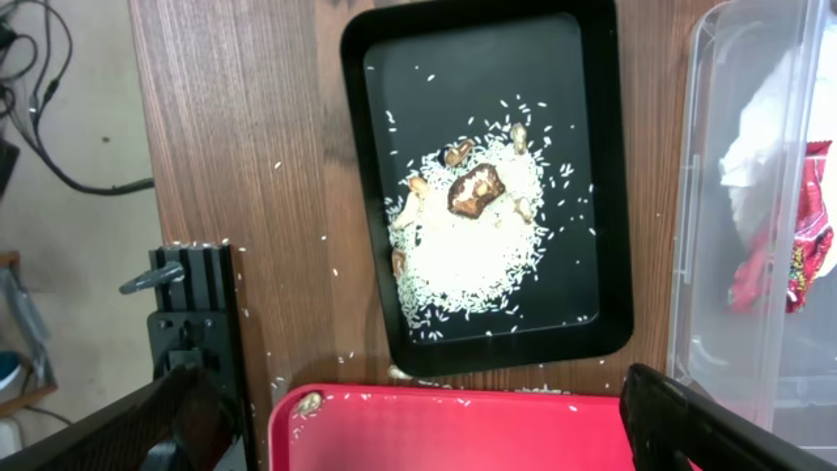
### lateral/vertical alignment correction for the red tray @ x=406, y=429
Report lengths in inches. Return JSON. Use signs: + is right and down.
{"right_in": -0.4, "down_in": 9.8}

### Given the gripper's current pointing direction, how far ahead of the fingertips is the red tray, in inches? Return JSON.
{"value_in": 7.6}

